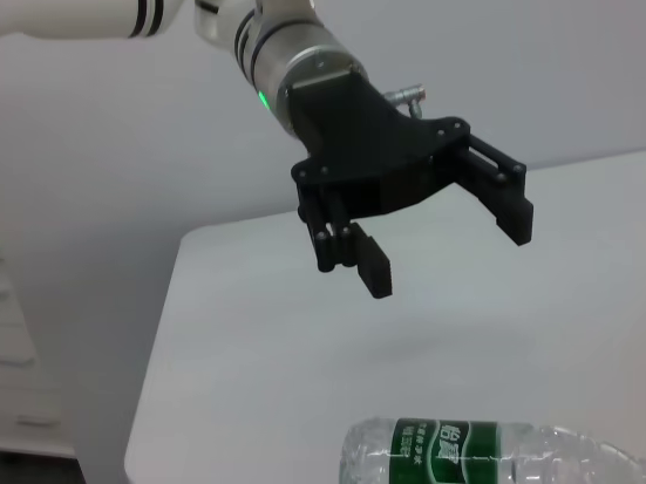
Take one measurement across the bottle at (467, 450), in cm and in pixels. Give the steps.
Actual span ≈ 14.3 cm
Edge pixels: (341, 450), (623, 450)
Span in pixels = 623 − 341 = 282 px
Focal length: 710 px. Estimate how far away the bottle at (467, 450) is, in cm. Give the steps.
Depth = focal length × actual span ÷ span in pixels = 710 × 14.3 ÷ 282 = 36.0 cm
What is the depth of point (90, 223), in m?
0.856
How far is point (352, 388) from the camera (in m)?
0.514
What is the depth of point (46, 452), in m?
1.386
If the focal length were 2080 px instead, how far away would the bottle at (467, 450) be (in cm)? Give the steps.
Depth = focal length × actual span ÷ span in pixels = 2080 × 14.3 ÷ 282 = 105.5 cm
